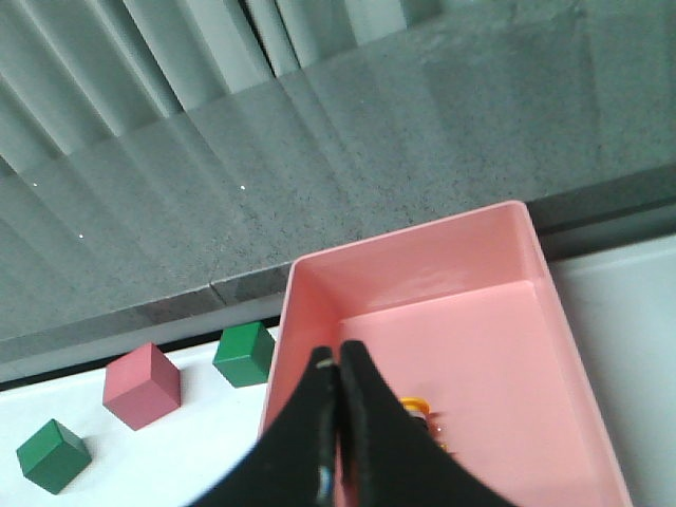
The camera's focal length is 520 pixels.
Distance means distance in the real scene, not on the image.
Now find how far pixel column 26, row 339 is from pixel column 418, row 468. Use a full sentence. The distance from pixel column 418, row 468 to pixel column 26, row 339 is 75 cm.
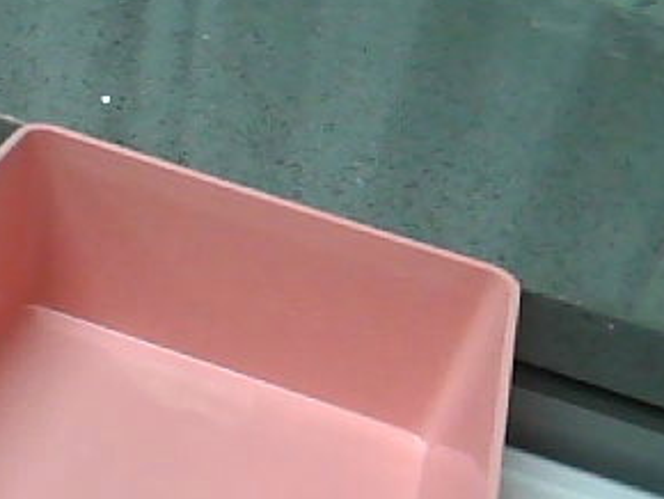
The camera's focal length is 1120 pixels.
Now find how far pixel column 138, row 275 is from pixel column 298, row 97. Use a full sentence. The distance from pixel column 298, row 97 to pixel column 138, row 275 is 15 cm.
